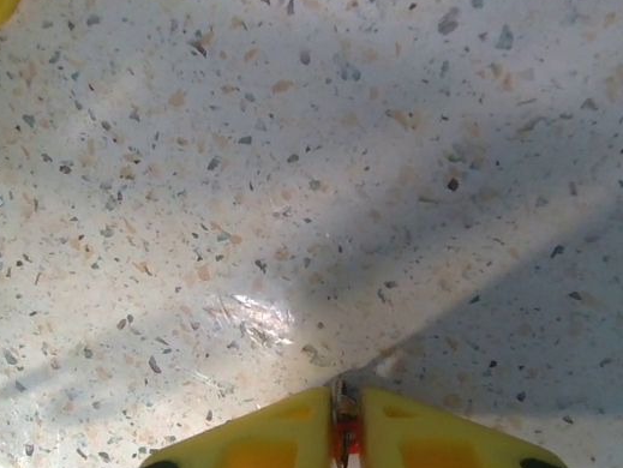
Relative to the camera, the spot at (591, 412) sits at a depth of 0.085 m.
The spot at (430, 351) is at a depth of 0.090 m.
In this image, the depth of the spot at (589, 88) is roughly 0.075 m.
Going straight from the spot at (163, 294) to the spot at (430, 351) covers 0.057 m.
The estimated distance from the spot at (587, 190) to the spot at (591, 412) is 0.042 m.
